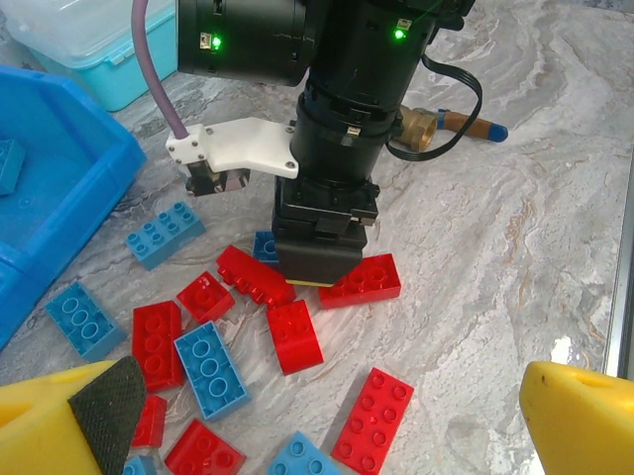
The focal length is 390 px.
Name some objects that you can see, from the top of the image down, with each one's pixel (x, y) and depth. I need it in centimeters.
- clear plastic container: [69, 33], 39.5 cm
- blue plastic bin: [112, 74], 44.0 cm
- brass valve: [420, 129], 38.6 cm
- blue toy brick: [12, 155], 41.6 cm
- blue plastic bin: [78, 161], 42.2 cm
- blue toy brick: [159, 238], 34.1 cm
- red toy brick: [265, 285], 30.3 cm
- red toy brick: [205, 298], 31.3 cm
- red toy brick: [156, 328], 30.1 cm
- blue toy brick: [89, 330], 30.4 cm
- red toy brick: [295, 341], 28.8 cm
- blue toy brick: [218, 387], 27.7 cm
- red toy brick: [150, 429], 26.1 cm
- red toy brick: [364, 443], 24.7 cm
- red toy brick: [199, 451], 25.1 cm

